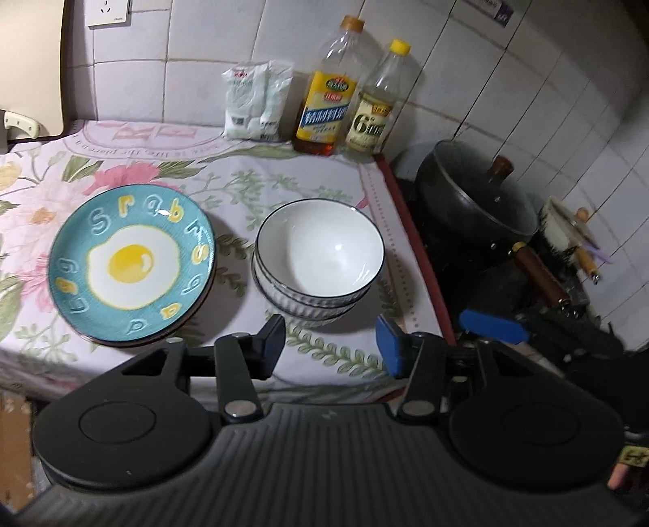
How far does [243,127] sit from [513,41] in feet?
1.861

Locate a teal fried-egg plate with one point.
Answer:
(132, 260)

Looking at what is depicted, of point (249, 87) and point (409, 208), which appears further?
point (409, 208)

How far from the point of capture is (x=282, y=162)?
1.646 ft

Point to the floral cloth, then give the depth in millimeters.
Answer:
(260, 183), 455 millimeters

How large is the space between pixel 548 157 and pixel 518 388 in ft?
3.001

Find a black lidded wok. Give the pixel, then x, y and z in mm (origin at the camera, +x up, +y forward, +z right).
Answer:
(475, 199), at (79, 431, 231)

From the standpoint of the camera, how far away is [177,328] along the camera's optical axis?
0.840ft

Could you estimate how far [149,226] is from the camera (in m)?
0.320

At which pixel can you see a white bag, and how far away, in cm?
(258, 101), 46.1 cm

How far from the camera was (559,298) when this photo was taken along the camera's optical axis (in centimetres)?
28.9

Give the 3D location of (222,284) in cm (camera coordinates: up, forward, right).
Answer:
(-4.0, 33.3, -12.1)

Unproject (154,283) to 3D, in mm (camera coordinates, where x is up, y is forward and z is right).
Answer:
(-36, 281, -183)

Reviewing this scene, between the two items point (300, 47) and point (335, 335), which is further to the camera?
point (300, 47)

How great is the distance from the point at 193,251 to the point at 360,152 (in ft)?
1.217

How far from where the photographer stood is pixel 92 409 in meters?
0.047

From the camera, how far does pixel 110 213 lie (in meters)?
0.302

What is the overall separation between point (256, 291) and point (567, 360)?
311 millimetres

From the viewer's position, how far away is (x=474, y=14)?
0.378 metres

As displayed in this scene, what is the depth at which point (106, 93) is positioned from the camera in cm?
39.9

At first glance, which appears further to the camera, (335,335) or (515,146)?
(515,146)
